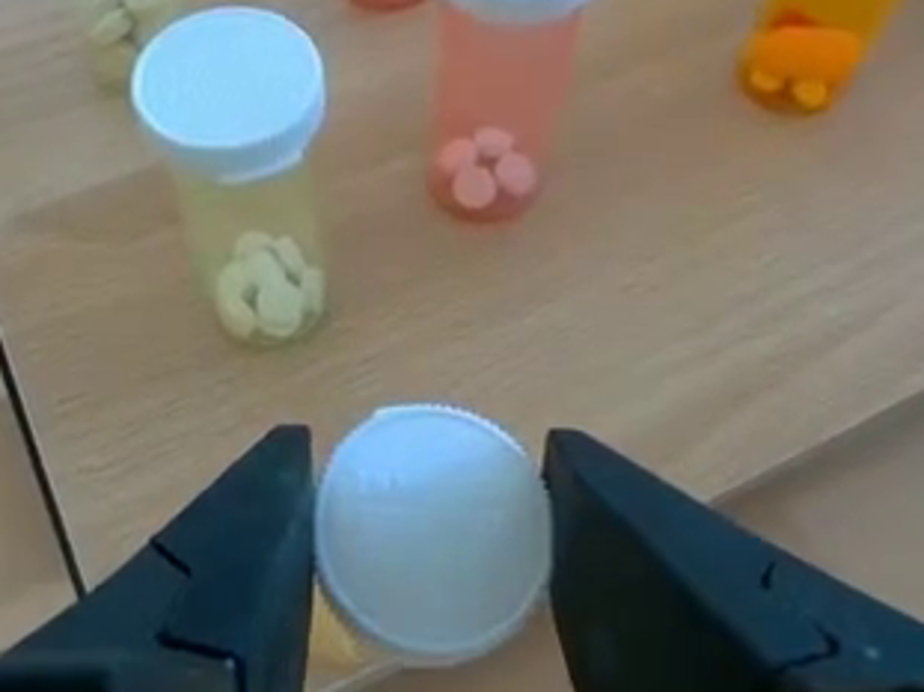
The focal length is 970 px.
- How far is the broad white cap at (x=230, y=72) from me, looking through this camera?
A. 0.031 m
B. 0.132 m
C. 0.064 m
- B
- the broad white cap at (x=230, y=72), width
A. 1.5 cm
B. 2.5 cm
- B
